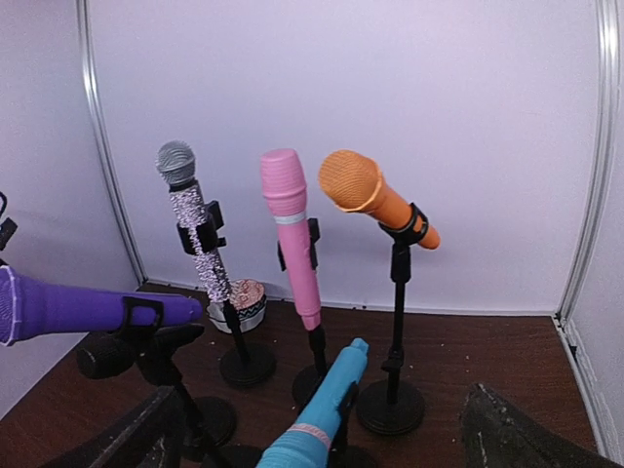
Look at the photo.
If I jog the gripper right, will it be heading away from the purple microphone at (35,307)?
yes

Is the blue microphone at (302,448) within 0.061 meters of the gripper's fingertips in a straight line?
no

In this photo, which way must the blue microphone at (302,448) travel vertically to reach the purple microphone at (35,307): up or down?
up

If the gripper travels 0.04 meters the way it's pointing, do its fingertips pass the point level with the purple microphone at (35,307)?
no

